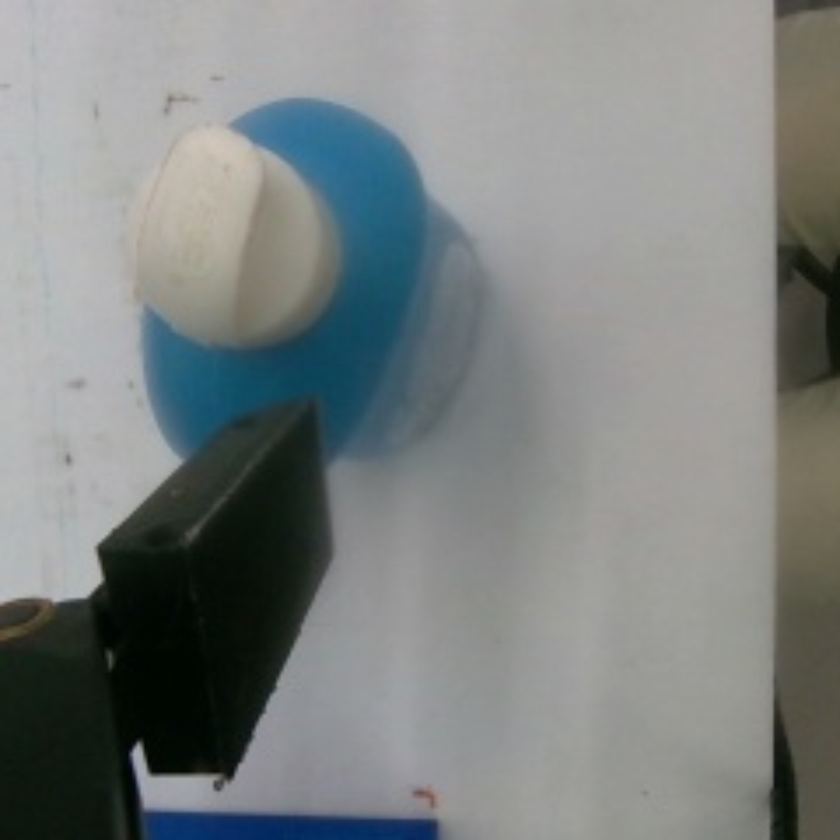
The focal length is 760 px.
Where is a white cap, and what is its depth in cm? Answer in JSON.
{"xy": [232, 236], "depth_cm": 11.7}
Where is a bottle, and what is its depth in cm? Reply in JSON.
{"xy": [306, 264], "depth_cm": 12.7}
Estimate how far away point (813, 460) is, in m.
0.449
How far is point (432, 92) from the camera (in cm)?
30.3
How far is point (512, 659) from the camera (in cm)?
31.4
